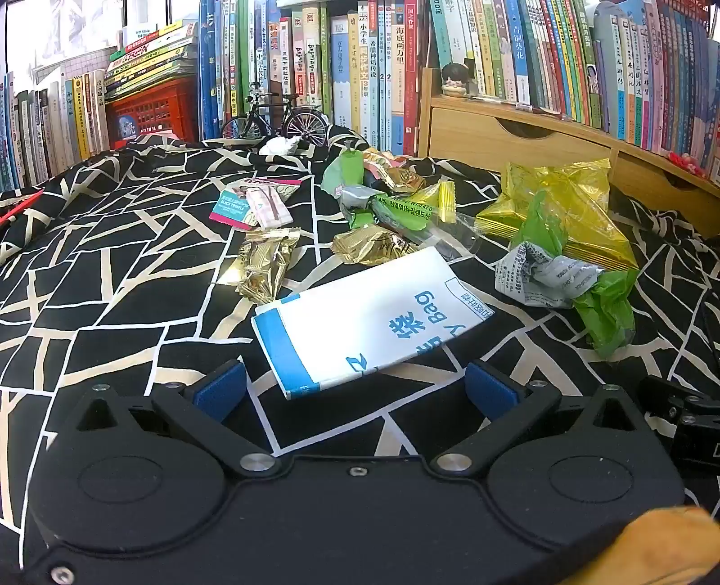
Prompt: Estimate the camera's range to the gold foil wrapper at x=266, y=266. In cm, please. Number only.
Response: 18

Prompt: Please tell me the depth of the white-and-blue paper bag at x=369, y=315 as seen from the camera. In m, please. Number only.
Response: 0.18

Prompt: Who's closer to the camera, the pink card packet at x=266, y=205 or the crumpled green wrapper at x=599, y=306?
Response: crumpled green wrapper

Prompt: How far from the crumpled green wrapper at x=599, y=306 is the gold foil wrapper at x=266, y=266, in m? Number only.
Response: 0.19

